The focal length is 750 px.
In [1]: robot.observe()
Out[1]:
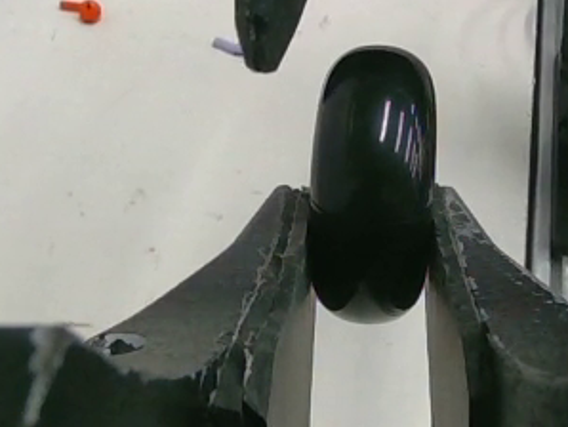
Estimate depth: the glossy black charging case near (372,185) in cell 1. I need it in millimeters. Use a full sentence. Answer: The camera sees the glossy black charging case near (372,185) in cell 1 at a depth of 116 mm.
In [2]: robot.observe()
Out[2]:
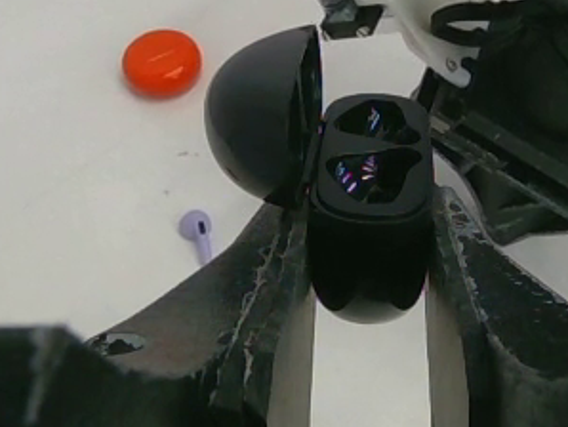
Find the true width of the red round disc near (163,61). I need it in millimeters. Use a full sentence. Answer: To fit around the red round disc near (163,61), the fingers should spread 50 mm.
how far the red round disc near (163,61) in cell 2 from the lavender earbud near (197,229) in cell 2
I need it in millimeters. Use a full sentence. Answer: Measured point to point, the red round disc near (163,61) in cell 2 and the lavender earbud near (197,229) in cell 2 are 117 mm apart.
